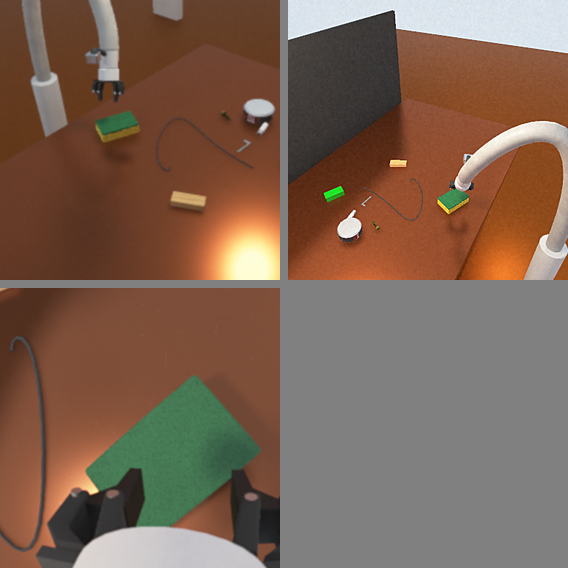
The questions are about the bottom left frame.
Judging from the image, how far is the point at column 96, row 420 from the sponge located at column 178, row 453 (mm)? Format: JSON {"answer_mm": 88}
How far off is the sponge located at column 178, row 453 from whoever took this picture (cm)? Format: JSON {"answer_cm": 18.6}
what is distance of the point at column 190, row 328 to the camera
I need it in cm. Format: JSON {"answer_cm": 22.6}
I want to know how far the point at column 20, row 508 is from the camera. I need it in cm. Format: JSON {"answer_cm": 26.1}
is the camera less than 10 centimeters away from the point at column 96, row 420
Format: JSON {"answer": false}
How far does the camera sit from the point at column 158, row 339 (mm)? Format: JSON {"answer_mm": 233}
